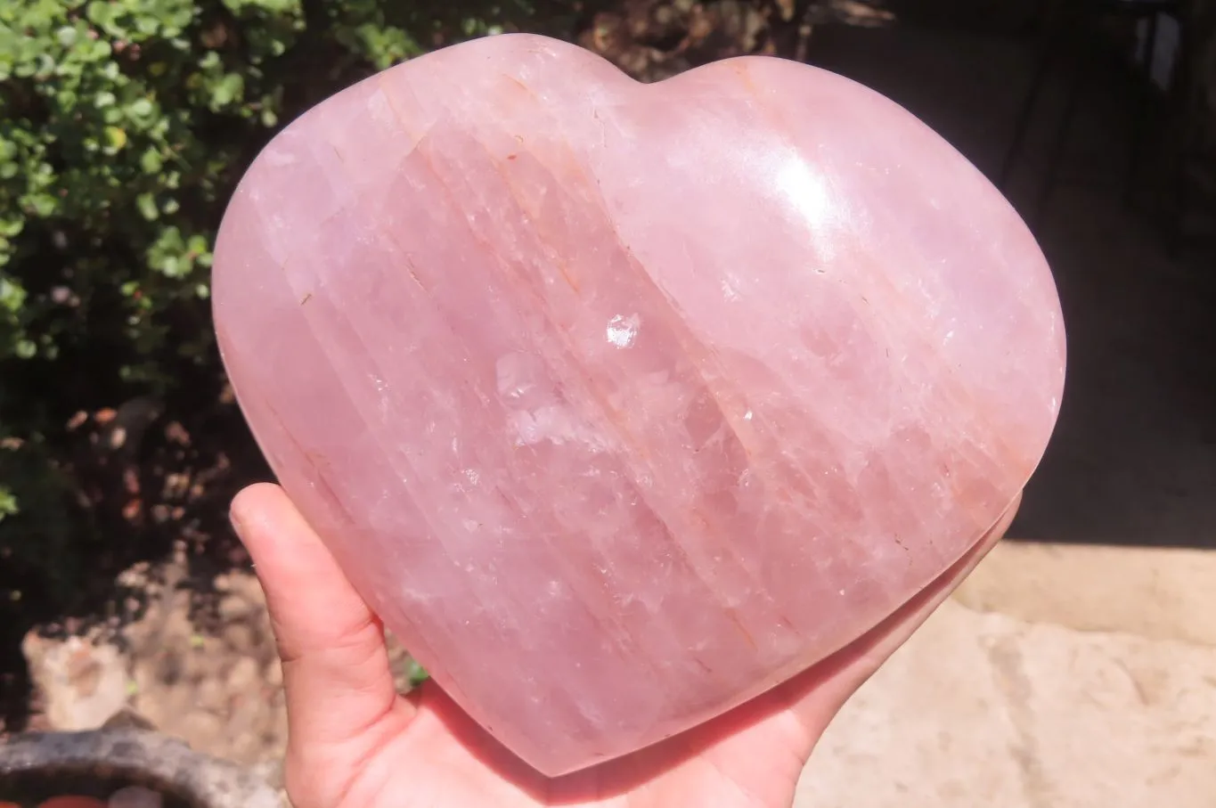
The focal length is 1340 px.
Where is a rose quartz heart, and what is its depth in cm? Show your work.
Pixel: (633, 370)
Edges: (220, 328), (1053, 419)
Apparent span = sqrt((1053 - 220)^2 + (419 - 328)^2) = 838 px
True span: about 17.0 cm
Depth = focal length * true span / apparent span = 1340 * 17.0 / 838 = 27.2 cm
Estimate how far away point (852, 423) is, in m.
0.267
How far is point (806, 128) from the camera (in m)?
0.272
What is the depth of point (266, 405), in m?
0.280
